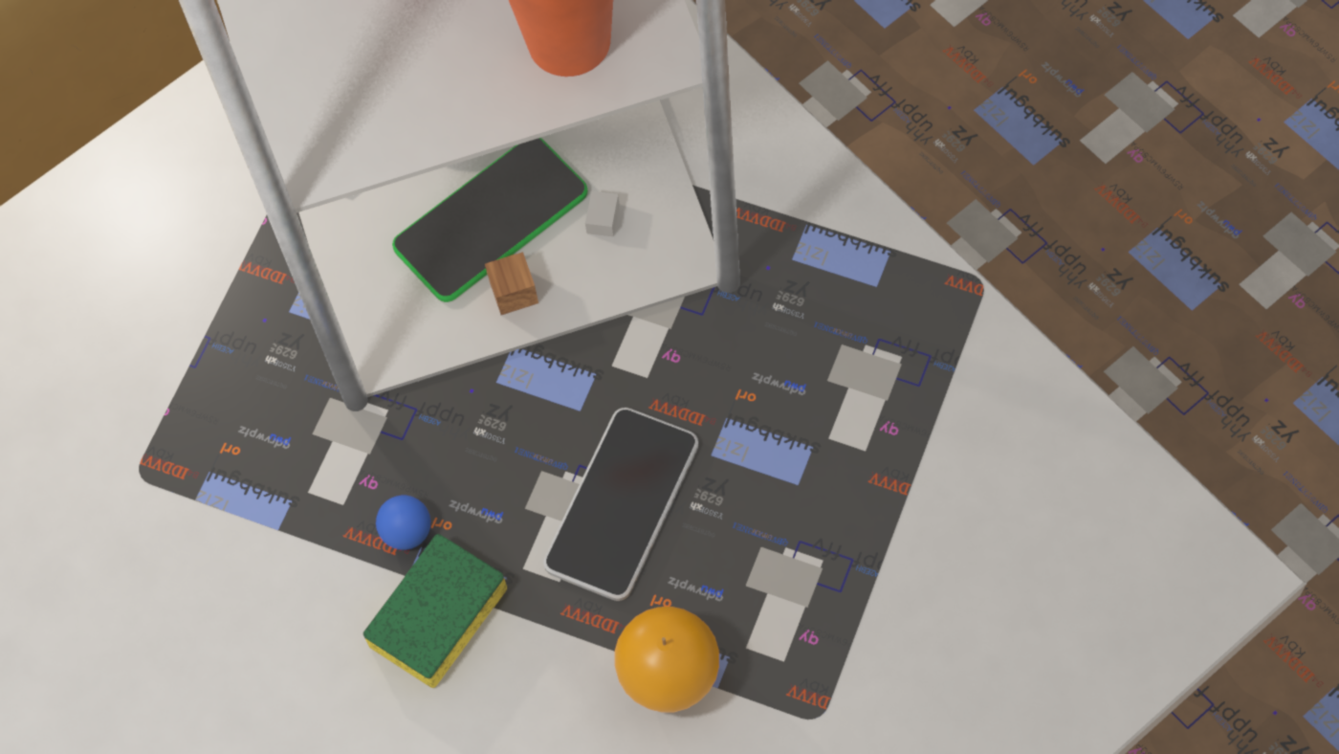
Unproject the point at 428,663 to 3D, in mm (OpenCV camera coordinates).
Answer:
(-171, 204, 1772)

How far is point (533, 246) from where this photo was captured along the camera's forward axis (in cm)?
193.5

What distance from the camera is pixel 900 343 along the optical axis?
1.890 m

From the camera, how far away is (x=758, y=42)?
277.0cm

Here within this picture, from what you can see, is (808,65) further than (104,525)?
Yes

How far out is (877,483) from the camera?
1.843 metres

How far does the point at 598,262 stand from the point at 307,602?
344 mm

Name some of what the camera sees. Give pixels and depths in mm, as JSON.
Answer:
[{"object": "phone", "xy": [489, 218], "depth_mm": 1938}, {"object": "ball", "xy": [403, 522], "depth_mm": 1807}]

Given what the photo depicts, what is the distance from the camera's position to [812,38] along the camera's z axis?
2.769 m

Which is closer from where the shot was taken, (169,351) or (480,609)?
(480,609)

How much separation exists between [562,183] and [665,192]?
0.264 ft

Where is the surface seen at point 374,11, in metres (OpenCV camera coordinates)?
(-0.200, -0.247, 1.685)

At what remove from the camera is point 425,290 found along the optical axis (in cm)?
192.3

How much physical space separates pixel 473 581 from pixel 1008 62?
3.889ft

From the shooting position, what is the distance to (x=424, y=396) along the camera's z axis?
1.891 meters

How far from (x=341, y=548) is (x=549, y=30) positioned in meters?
0.460

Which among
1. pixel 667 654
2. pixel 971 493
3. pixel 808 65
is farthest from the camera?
pixel 808 65

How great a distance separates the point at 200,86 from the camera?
2018 millimetres
